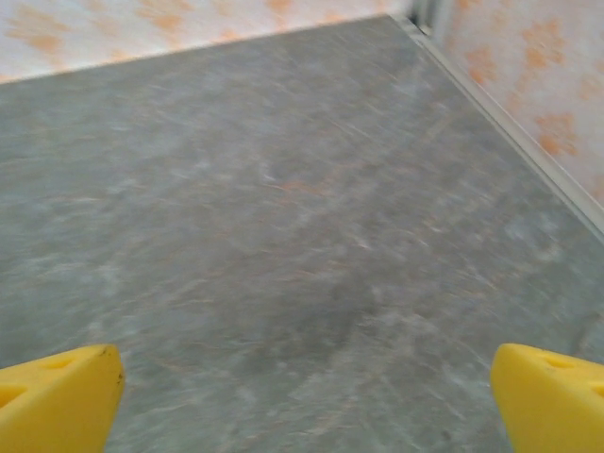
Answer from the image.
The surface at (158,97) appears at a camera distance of 39.6 centimeters.
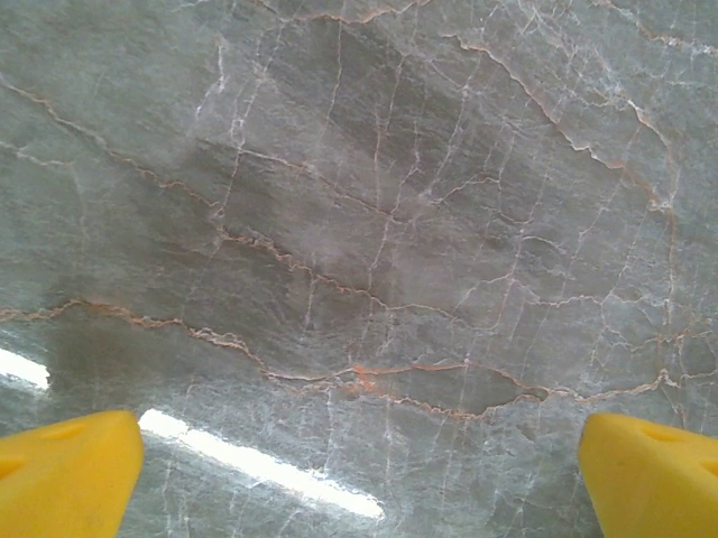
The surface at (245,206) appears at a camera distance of 11.2 centimeters.
